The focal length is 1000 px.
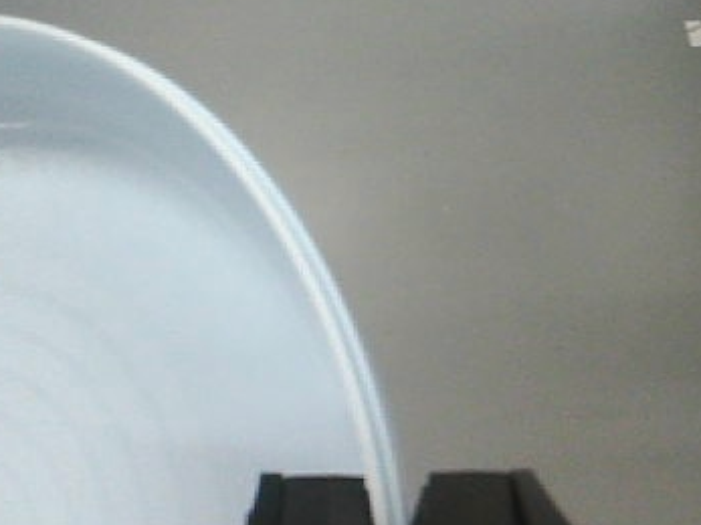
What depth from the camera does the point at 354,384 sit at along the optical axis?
11.8 cm

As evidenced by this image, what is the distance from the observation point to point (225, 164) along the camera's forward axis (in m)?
0.137

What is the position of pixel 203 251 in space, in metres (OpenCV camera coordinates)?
(-0.022, -0.002, 0.153)

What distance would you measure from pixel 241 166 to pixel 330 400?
0.114 feet

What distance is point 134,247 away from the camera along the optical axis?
0.158 metres

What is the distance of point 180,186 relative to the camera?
0.152m

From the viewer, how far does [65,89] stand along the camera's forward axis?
6.08 inches

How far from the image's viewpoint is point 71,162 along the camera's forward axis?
16.2 centimetres

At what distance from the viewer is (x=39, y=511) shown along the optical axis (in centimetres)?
16.3

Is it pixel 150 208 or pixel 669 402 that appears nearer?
pixel 150 208

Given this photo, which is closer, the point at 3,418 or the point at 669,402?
the point at 3,418

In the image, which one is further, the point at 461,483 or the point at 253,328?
the point at 253,328

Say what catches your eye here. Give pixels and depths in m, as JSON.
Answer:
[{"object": "pale light-blue plate", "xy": [9, 429], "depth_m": 0.167}]

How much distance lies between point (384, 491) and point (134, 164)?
0.240 feet

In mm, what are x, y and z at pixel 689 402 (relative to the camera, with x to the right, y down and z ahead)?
(407, 169, 1185)

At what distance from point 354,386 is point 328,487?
0.047 feet

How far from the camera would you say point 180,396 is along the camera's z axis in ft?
0.504
